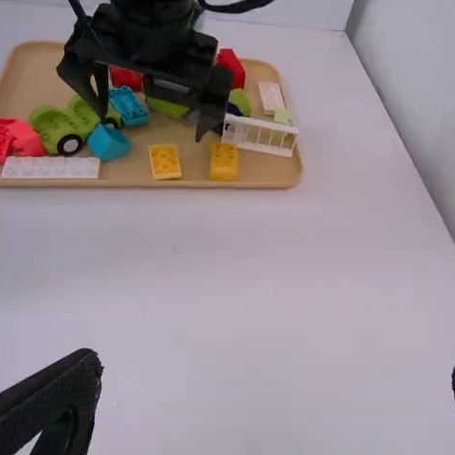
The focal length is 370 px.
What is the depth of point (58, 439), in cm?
8.1
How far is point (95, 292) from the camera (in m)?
0.355
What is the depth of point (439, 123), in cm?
53.9
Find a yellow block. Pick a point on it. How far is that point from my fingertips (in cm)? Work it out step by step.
Where the fingertips would meet: at (280, 368), depth ~ 9.5 cm
Yellow block: at (164, 155), depth ~ 43.8 cm
Ahead = object depth - fingertip depth = 43.8 - 9.5 = 34.3 cm
Right of the fingertips ~ -13.5 cm
Down from the fingertips ~ -12.5 cm
Total distance = sqrt(ahead**2 + right**2 + down**2) = sqrt(34.3**2 + (-13.5)**2 + (-12.5)**2) = 38.9 cm
